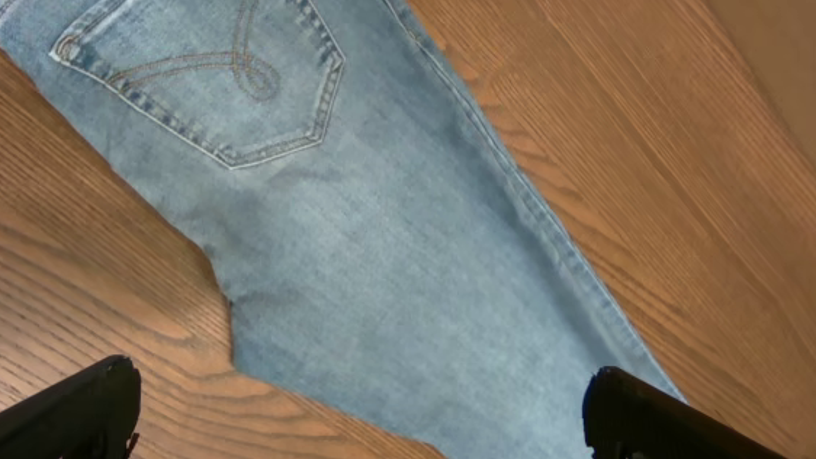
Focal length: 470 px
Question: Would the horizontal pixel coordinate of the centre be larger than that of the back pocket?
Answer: yes

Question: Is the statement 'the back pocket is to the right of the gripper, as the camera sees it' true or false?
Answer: false

